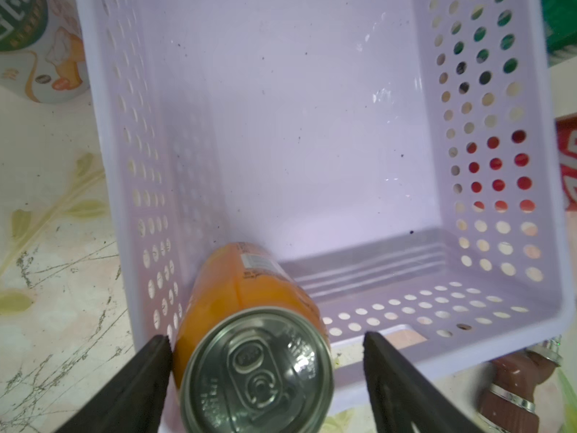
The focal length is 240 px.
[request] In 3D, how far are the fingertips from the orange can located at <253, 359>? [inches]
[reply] 0.4 in
